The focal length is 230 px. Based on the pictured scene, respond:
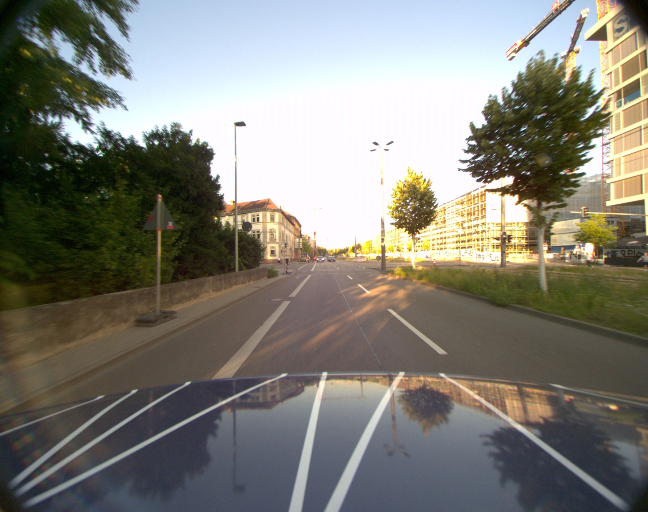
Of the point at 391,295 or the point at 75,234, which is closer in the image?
the point at 75,234

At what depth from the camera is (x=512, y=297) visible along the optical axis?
6.39m

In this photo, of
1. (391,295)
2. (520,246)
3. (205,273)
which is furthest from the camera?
(520,246)

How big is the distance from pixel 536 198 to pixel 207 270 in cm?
1251

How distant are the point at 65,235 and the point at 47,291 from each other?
131 cm

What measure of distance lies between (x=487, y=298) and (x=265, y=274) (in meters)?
12.7

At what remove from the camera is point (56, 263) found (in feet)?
16.1

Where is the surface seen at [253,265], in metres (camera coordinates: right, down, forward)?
(-4.90, 0.45, 15.44)

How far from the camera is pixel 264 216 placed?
167 feet

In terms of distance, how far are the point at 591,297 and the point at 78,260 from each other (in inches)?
516

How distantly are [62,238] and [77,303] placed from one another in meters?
1.67

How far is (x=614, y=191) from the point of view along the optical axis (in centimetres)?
3165

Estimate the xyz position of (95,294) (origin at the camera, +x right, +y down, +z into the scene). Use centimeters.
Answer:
(-575, 90, 570)

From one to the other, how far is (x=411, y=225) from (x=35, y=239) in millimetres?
16798

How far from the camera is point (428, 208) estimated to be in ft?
51.5

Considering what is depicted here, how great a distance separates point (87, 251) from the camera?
5941 millimetres

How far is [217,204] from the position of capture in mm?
11426

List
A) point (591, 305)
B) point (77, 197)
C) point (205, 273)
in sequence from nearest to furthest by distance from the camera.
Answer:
point (591, 305)
point (77, 197)
point (205, 273)

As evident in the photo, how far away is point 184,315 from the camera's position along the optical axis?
6.58 metres

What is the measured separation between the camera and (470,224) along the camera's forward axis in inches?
2672

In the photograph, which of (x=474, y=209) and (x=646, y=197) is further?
(x=474, y=209)

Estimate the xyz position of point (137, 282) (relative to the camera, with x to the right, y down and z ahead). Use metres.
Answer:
(-4.86, 0.62, 5.90)

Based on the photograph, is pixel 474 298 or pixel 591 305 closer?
pixel 591 305
